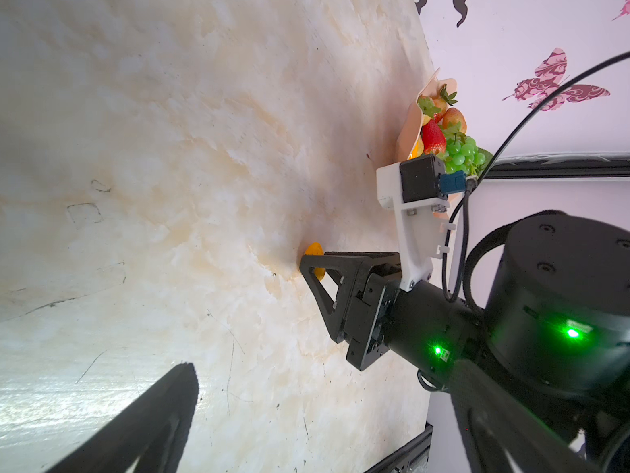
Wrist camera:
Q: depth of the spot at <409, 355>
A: From the viewpoint of this photo, the spot at <409, 355> is 18.9 cm away.
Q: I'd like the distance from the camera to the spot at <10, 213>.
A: The range from the camera to the spot at <10, 213> is 12.3 cm.
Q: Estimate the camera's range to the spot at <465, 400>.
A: The camera's distance to the spot at <465, 400> comes out to 8.6 cm.
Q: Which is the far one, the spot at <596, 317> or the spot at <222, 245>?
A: Of the spot at <596, 317> and the spot at <222, 245>, the one farther from the camera is the spot at <222, 245>.
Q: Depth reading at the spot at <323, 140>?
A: The distance between the lens and the spot at <323, 140> is 28.5 cm.
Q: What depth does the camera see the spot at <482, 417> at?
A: The z-distance from the camera to the spot at <482, 417> is 7.8 cm.
